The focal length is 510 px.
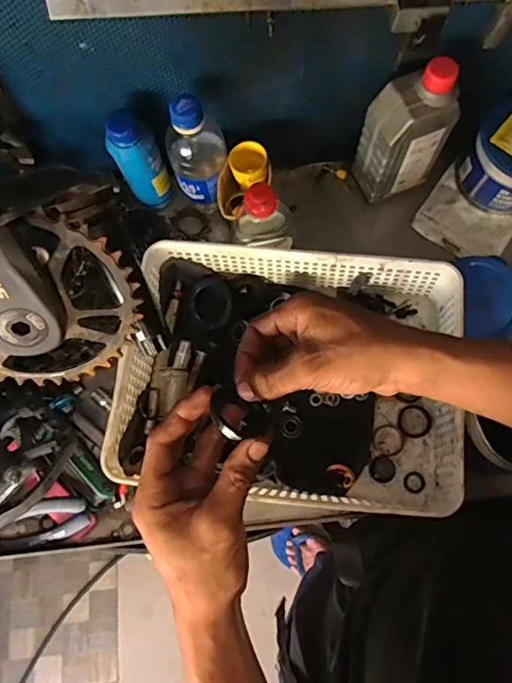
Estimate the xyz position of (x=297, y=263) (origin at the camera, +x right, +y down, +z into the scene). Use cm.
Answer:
(4.5, -8.4, 54.6)

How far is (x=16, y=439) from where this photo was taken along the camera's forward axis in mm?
524

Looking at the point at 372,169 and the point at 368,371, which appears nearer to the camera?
the point at 368,371

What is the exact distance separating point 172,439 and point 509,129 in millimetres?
475

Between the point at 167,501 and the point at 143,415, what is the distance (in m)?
0.199

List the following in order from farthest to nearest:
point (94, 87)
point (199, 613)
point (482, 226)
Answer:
point (482, 226) > point (94, 87) > point (199, 613)

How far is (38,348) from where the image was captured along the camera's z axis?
32.7 cm

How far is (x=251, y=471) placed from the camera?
0.351 meters

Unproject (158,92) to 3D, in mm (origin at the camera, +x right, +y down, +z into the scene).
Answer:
(-97, -248, 502)

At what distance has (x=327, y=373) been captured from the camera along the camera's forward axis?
35.1cm

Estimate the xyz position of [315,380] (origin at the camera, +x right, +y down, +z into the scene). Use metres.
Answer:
(0.041, 0.027, 0.354)

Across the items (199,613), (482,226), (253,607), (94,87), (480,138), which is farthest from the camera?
(253,607)

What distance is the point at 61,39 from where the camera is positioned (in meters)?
0.440

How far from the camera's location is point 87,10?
0.389 meters

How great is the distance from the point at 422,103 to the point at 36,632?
4.661ft

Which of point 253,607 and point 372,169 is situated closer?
point 372,169

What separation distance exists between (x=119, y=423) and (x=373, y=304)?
0.300 m

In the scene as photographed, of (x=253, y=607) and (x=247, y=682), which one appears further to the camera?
(x=253, y=607)

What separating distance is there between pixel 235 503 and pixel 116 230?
205 mm

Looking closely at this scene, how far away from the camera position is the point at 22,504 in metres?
0.438

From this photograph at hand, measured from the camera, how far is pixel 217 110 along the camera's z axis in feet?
1.788

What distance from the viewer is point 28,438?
0.527 metres

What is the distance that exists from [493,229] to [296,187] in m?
0.249
